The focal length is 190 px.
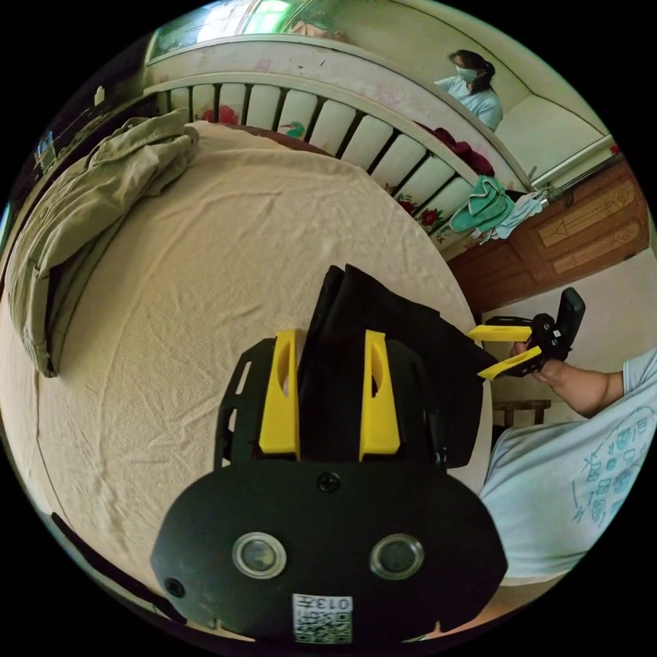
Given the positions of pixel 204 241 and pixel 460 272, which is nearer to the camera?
pixel 204 241

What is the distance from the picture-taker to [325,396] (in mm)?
168

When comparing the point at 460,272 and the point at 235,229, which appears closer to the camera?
the point at 235,229

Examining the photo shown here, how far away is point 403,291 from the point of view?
0.824ft

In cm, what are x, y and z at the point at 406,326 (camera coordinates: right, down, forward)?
(8.5, -0.8, 21.0)

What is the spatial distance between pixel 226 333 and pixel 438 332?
24.4cm

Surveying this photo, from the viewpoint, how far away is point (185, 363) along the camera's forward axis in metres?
0.14

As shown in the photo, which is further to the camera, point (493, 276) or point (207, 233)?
point (493, 276)

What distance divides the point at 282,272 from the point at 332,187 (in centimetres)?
17.7

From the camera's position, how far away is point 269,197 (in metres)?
0.21

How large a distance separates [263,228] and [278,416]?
20.6cm

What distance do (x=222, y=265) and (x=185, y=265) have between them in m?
0.04

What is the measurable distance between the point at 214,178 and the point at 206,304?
0.19 meters

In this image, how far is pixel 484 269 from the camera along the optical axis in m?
1.01

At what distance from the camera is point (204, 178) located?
176mm

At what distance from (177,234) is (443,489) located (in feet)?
0.93

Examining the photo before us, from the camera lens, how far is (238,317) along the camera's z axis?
17.0 centimetres

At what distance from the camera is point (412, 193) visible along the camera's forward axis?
1.964ft

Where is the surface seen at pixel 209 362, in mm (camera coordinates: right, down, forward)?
(-110, 26, 153)

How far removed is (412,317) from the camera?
0.703 ft

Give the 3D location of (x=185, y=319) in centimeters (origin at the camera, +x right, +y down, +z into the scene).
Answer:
(-13.8, -1.3, 15.0)

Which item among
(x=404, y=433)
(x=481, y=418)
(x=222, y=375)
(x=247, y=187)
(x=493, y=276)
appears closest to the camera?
(x=404, y=433)

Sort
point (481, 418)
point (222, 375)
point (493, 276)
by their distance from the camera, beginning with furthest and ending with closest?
point (493, 276), point (481, 418), point (222, 375)
